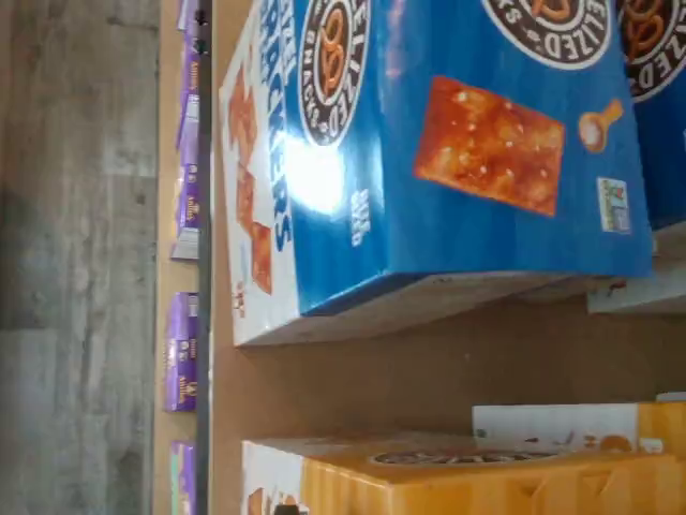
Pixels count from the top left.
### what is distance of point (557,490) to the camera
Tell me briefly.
Estimated at 13.9 cm.

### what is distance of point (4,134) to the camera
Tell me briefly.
Estimated at 99.9 cm.

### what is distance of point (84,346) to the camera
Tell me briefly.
Estimated at 97.6 cm.

